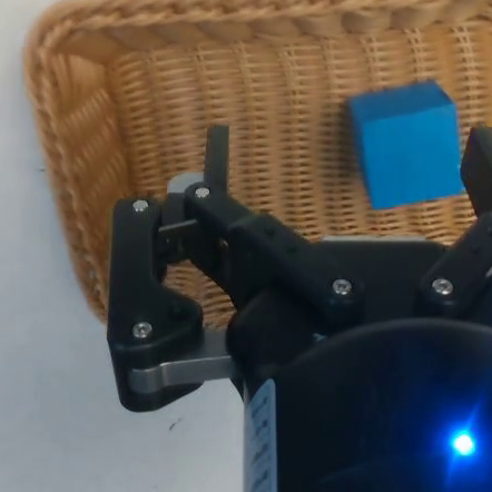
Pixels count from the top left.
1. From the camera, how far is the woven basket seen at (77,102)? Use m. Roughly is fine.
0.36 m
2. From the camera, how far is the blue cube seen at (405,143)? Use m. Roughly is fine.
0.35 m
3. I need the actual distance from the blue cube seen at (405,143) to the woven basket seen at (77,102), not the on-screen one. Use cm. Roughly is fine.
17 cm
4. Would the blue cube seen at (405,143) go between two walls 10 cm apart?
yep
